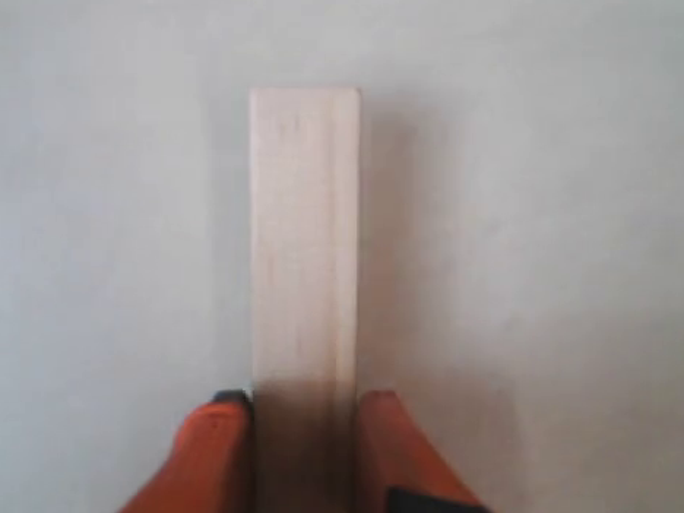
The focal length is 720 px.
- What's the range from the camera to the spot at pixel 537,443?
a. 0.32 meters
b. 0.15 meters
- b
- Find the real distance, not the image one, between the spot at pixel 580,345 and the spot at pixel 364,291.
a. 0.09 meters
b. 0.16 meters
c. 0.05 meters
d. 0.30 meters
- c
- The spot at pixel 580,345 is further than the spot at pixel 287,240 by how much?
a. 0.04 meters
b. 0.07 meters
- a
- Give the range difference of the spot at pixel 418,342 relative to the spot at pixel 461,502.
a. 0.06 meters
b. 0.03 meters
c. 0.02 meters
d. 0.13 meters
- a
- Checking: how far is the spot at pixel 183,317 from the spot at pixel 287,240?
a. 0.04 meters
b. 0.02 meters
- a
